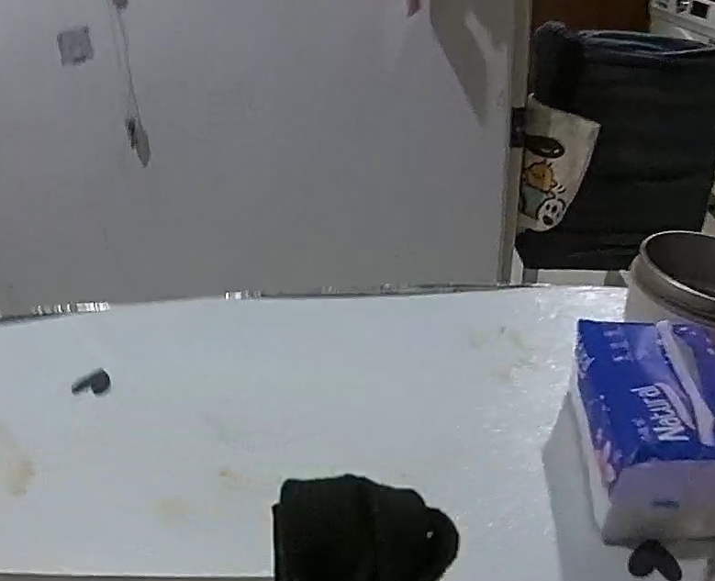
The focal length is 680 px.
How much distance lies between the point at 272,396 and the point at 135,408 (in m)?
0.087

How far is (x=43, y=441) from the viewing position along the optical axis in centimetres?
38.1

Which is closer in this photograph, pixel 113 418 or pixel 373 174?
pixel 113 418

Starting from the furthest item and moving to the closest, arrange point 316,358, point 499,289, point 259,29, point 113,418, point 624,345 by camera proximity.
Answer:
1. point 259,29
2. point 499,289
3. point 316,358
4. point 113,418
5. point 624,345

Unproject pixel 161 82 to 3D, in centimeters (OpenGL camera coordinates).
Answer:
(-30.4, 34.0, -102.0)

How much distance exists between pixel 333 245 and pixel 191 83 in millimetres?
362

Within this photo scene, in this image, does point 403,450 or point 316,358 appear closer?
point 403,450

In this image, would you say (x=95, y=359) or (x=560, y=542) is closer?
(x=560, y=542)

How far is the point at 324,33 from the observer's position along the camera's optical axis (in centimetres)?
98.6

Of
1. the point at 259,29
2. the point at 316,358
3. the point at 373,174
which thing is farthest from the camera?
the point at 373,174

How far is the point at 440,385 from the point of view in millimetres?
409

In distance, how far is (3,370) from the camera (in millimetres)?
449

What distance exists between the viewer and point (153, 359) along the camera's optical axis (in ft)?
1.464

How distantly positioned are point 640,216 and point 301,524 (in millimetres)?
1201

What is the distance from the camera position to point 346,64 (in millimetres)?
1013

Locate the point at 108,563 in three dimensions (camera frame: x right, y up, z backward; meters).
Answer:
(-0.124, -0.131, -0.302)

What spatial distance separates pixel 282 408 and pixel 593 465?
0.597 ft

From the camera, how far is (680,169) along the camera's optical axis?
45.13 inches

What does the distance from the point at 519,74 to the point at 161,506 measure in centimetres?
92.1

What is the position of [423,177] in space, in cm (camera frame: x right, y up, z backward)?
(10.7, 18.7, -110.6)

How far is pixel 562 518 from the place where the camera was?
1.033 ft

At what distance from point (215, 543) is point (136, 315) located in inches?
9.30

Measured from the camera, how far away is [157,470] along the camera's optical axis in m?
0.357
